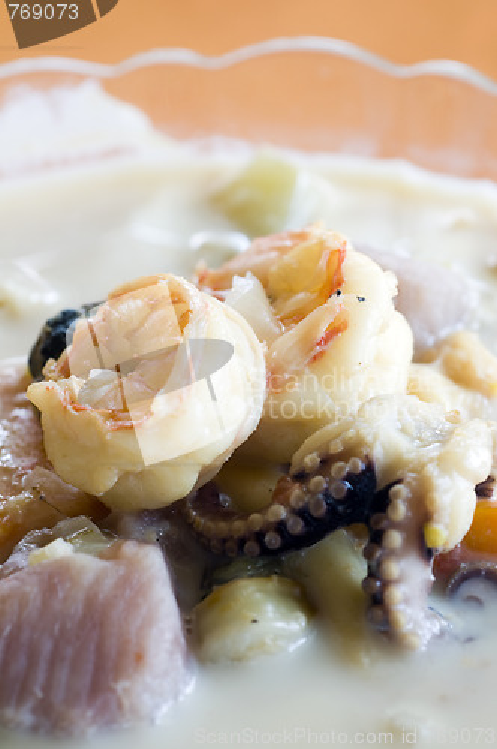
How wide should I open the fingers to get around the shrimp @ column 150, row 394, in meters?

0.028

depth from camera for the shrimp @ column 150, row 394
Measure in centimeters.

16.8

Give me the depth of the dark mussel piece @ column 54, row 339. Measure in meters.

0.206

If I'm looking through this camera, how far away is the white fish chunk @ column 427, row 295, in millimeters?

218

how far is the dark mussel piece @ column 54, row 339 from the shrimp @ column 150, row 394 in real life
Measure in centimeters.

4.2

